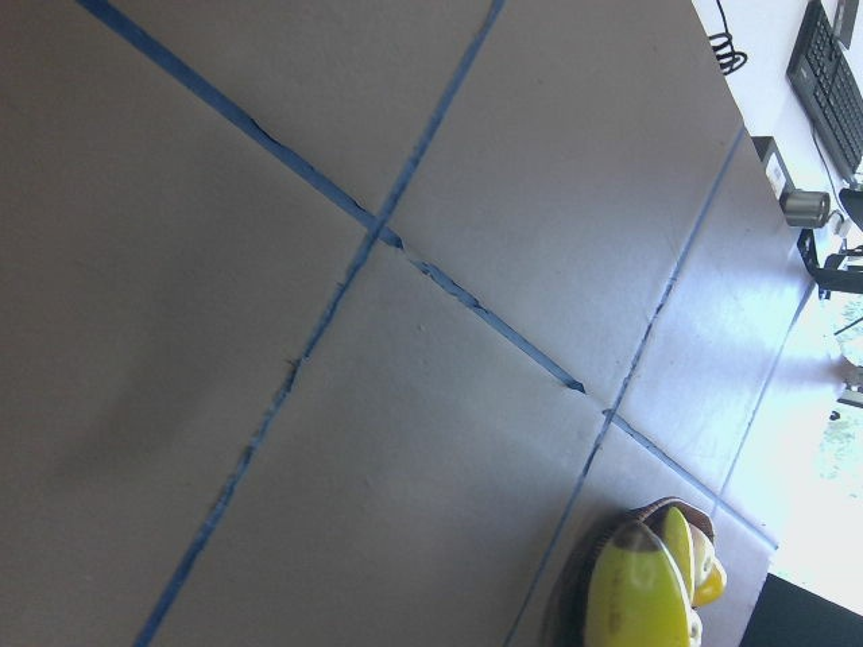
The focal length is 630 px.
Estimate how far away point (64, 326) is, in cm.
31.8
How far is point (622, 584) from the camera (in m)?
0.653
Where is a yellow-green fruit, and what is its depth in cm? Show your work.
Pixel: (637, 592)
Edge pixels: (589, 584), (682, 584)
Size in pixels = 682 - 589 = 93 px
True size ≈ 9.5 cm
Depth = focal length · true size / size in pixels = 630 · 9.5 / 93 = 64.4 cm
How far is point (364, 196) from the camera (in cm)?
42.3
